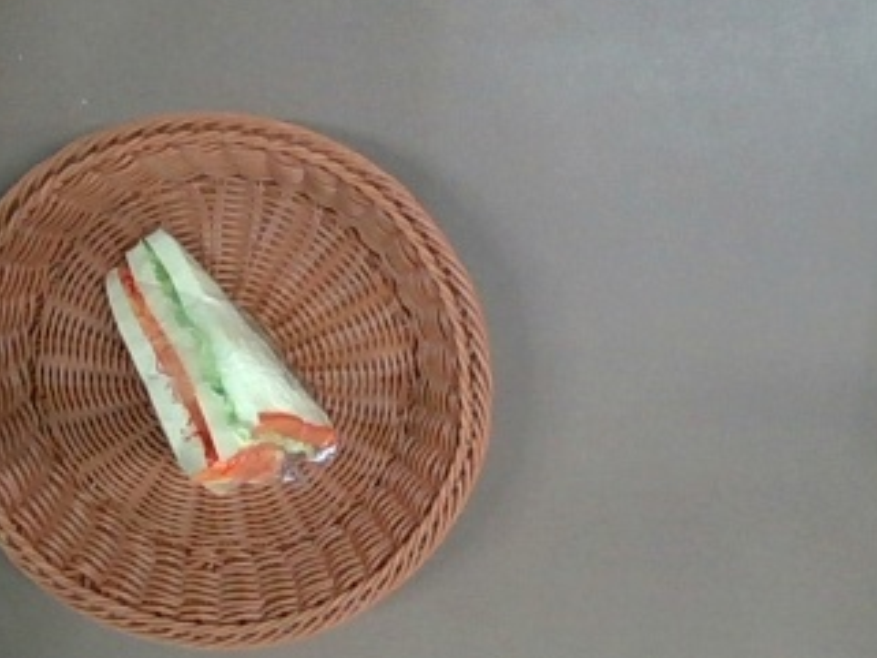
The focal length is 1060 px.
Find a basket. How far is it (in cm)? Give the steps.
Position in the image: (23, 454)
Edges: (213, 116), (213, 645)
Apparent size = 645 − 116 = 529 px
Real size ≈ 28.8 cm
Distance from the camera = focal length × real size / apparent size = 1060 × 28.8 / 529 = 57.7 cm
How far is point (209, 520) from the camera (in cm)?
61.2
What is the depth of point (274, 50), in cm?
58.1
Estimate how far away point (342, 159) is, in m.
0.542
